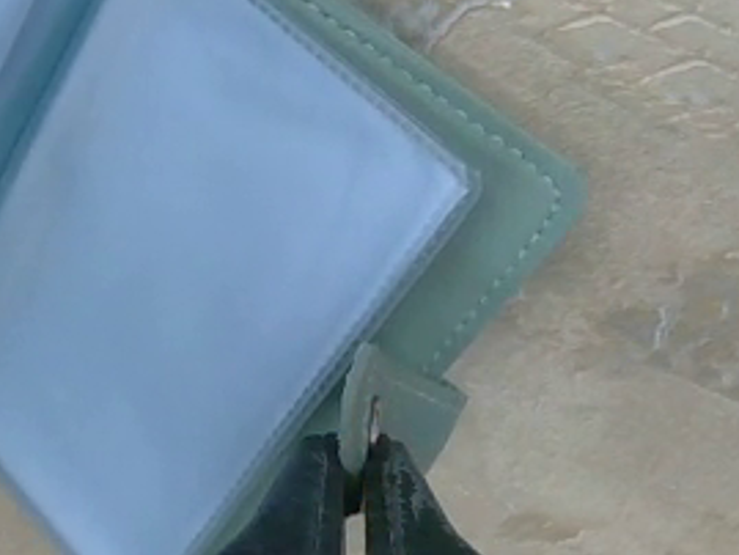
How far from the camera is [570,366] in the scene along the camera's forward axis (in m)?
0.185

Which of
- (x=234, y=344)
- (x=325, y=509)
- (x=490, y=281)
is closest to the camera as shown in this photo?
(x=325, y=509)

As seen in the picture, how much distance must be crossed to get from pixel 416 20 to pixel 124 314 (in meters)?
0.062

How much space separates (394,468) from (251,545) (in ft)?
0.099

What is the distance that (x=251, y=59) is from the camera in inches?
5.76

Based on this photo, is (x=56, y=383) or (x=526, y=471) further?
(x=526, y=471)

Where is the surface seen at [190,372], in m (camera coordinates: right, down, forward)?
(-0.026, 0.014, 0.157)

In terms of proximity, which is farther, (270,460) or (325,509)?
(270,460)

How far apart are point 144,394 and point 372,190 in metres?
0.048

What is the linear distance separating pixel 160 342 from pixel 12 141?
3.8 cm

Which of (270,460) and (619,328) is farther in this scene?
(619,328)

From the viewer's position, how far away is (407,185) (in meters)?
0.140

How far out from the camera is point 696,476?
19.1 centimetres

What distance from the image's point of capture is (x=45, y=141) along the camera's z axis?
16.1 cm

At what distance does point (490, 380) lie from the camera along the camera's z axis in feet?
0.612

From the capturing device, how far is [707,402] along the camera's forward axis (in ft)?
0.608

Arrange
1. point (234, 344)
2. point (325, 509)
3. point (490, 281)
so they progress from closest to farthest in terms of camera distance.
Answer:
point (325, 509)
point (234, 344)
point (490, 281)

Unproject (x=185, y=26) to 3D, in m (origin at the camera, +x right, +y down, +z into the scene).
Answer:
(-0.025, -0.034, 0.150)

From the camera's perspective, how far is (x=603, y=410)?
7.38 inches

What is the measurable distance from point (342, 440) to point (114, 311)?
0.145 feet

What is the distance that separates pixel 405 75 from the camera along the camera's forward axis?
0.542 feet

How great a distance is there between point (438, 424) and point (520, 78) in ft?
0.191

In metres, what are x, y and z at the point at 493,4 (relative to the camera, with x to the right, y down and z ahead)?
(0.018, -0.040, 0.163)
